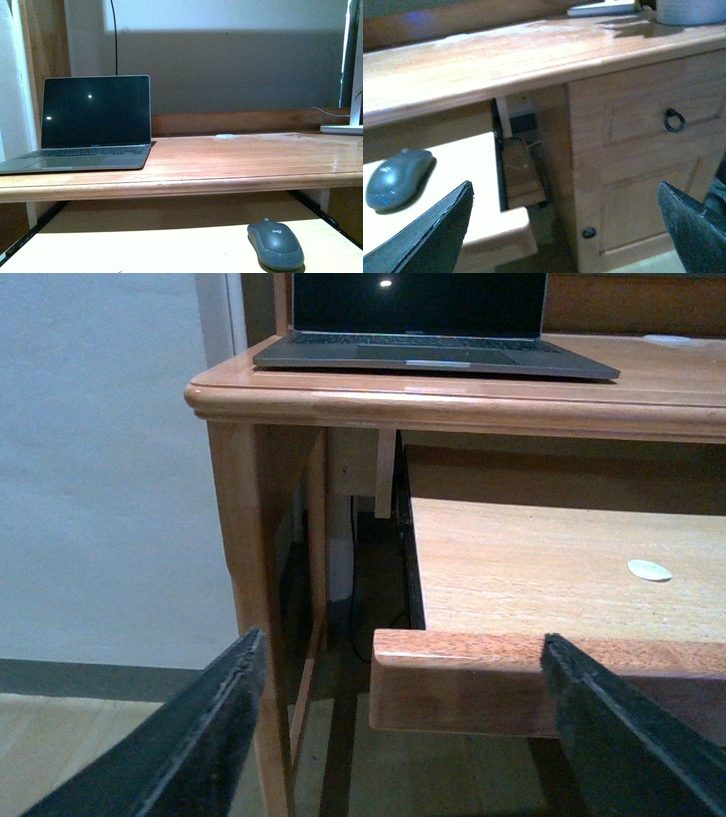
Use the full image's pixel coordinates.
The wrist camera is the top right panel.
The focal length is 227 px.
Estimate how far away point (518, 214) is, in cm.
19.5
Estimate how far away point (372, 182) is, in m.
0.239
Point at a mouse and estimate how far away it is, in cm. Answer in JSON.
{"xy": [400, 179], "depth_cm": 24.0}
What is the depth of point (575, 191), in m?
0.496
